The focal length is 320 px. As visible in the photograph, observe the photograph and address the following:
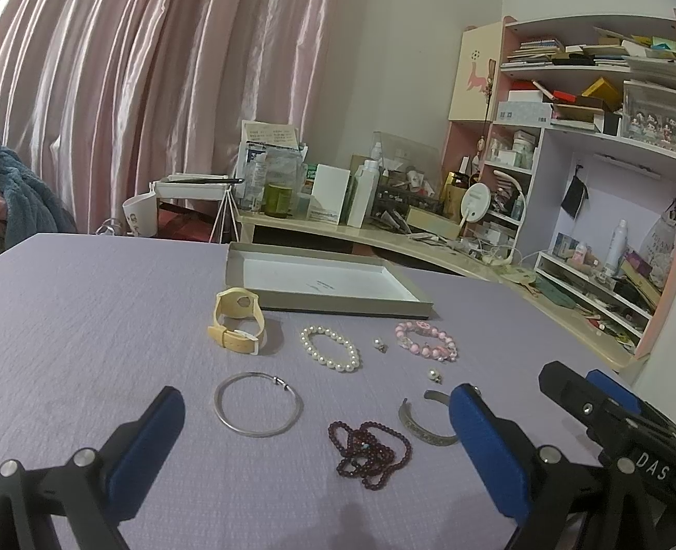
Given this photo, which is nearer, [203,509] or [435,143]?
[203,509]

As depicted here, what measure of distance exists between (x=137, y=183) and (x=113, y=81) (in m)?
0.440

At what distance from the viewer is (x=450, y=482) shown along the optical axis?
196mm

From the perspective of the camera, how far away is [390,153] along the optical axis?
1.322m

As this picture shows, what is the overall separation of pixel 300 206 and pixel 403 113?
0.729 m

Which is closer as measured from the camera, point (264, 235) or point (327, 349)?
point (327, 349)

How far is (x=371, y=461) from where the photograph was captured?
204mm

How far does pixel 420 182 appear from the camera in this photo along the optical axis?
134.6 cm

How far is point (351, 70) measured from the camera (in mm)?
1165

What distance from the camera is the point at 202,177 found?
101.6 centimetres

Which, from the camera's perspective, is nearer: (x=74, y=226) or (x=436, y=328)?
(x=436, y=328)

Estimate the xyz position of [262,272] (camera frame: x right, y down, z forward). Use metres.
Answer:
(-0.120, -0.004, 0.498)

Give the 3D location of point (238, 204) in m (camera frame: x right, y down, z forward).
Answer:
(-0.307, -0.223, 0.942)

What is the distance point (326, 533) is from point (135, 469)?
142 mm

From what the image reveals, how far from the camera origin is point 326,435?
0.223 metres

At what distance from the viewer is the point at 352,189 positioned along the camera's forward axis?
3.481 ft

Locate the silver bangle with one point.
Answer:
[258,411]

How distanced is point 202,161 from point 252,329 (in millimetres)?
967
